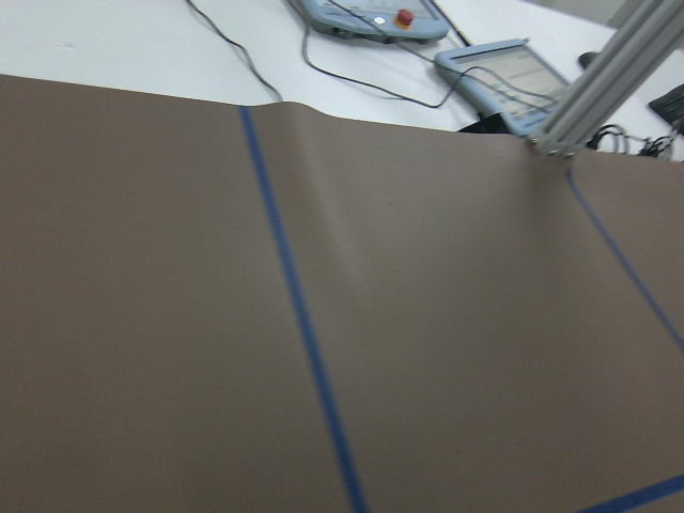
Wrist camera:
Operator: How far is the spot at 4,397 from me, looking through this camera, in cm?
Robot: 26.4
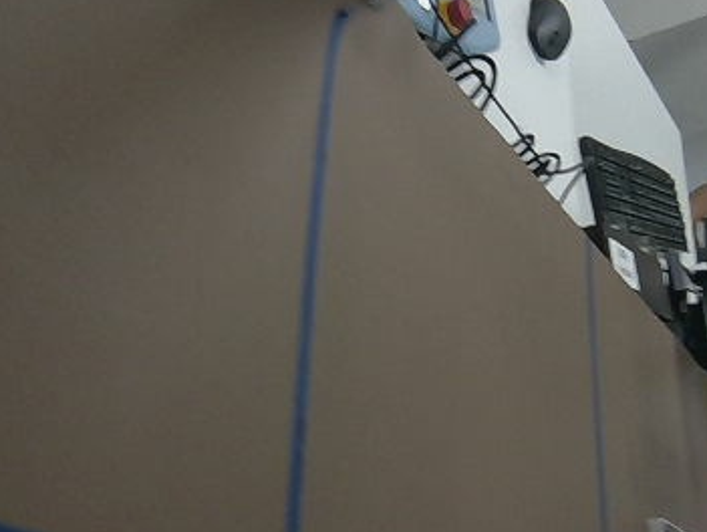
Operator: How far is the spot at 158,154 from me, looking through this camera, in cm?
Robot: 42.3
